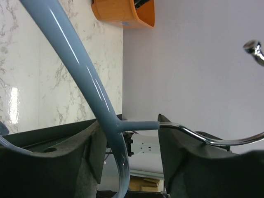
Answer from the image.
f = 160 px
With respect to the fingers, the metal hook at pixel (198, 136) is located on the right.
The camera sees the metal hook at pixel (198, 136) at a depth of 10 cm.
